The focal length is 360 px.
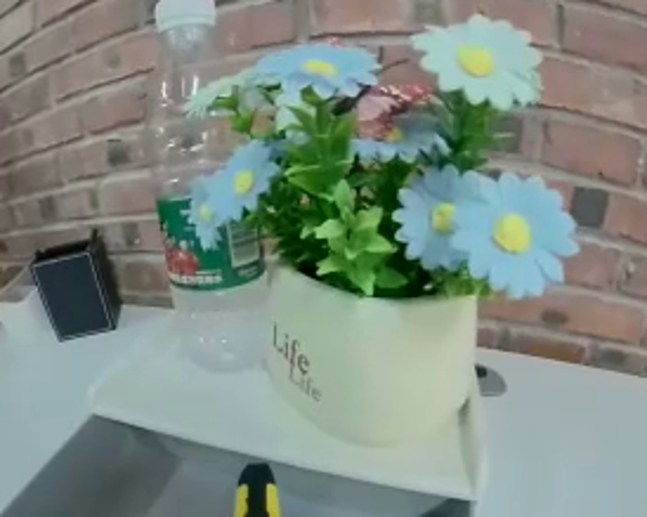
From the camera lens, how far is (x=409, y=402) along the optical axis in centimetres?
16.0

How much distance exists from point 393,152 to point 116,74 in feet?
1.494

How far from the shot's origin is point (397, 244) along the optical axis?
5.63 inches

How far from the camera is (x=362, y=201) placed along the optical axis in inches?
5.41

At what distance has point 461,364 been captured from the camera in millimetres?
172

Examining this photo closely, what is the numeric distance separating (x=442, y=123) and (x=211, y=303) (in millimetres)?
155

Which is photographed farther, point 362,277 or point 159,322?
point 159,322

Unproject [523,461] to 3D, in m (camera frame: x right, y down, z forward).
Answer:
(0.168, 0.149, 0.242)

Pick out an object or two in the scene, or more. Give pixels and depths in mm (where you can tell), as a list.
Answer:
- green label (211, 256)
- flat white tray (211, 402): 198 mm
- open grey box (69, 492): 152 mm

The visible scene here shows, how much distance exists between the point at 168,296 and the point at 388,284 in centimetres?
44.4

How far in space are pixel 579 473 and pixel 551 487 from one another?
0.036 metres

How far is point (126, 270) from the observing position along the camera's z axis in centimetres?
50.9

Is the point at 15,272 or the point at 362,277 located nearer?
the point at 362,277

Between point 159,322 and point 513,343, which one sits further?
point 159,322

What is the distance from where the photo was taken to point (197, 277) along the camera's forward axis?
0.667 ft

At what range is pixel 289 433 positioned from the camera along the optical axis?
0.576 ft

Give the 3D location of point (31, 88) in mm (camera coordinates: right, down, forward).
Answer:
(-414, -292, 442)

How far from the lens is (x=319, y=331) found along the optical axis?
0.541 ft
